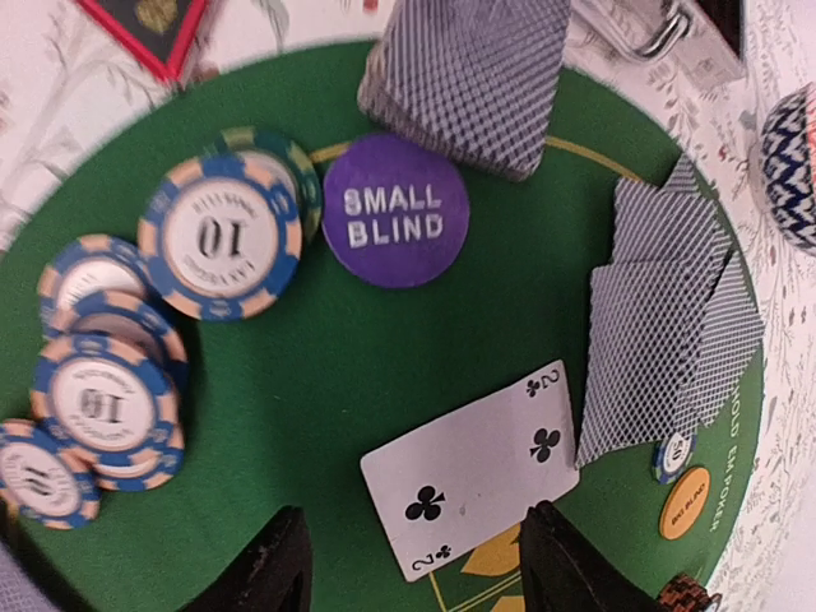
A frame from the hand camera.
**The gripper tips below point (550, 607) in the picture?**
no

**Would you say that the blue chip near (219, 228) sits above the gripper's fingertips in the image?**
yes

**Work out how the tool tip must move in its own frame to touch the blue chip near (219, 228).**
4.6 cm to the left / 6.3 cm up / 3.1 cm forward

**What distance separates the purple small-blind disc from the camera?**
~12.4 cm

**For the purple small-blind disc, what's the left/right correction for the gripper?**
0.5 cm to the left

